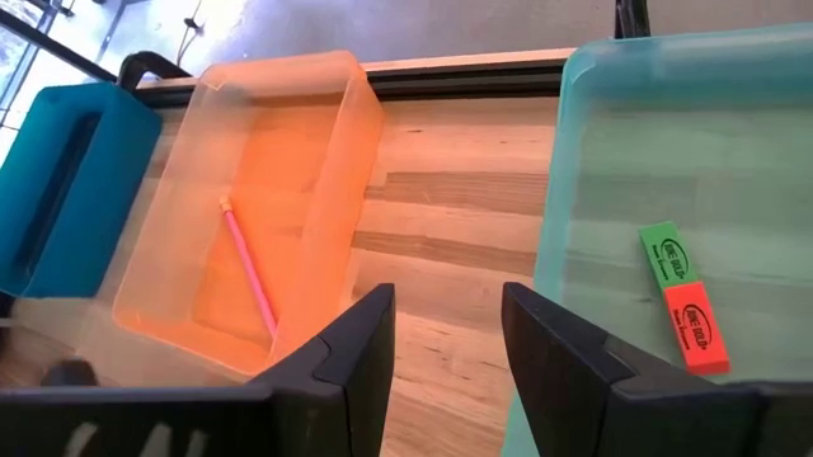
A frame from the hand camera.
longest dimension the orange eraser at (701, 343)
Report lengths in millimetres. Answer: 51 millimetres
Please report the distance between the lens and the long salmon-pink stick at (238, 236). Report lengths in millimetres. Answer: 399 millimetres
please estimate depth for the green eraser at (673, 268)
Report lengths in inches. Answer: 9.6 inches
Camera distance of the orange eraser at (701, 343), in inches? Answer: 9.0 inches
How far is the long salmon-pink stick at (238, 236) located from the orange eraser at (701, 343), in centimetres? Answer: 37.9 centimetres
